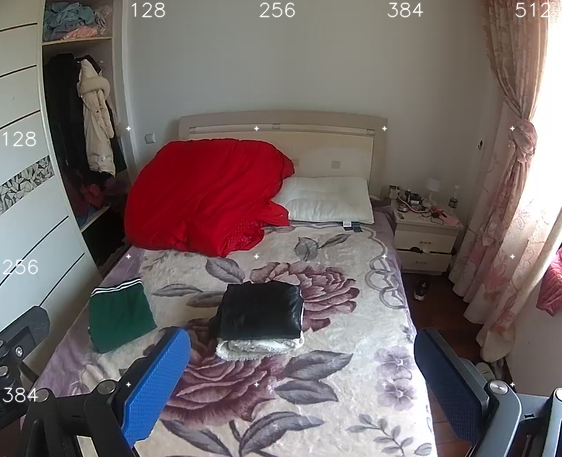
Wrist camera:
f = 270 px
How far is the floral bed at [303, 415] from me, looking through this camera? 0.71 m
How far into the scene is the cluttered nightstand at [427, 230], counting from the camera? 1.71 m
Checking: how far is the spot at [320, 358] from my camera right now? 0.90 m
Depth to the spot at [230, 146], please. 1.71 m
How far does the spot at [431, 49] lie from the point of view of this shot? 1.34 m
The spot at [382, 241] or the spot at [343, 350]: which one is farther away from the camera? the spot at [382, 241]
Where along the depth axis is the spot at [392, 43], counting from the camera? 1.38 m
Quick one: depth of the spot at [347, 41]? 1.44 m
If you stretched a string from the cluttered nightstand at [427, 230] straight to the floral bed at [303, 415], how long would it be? 1.50 m
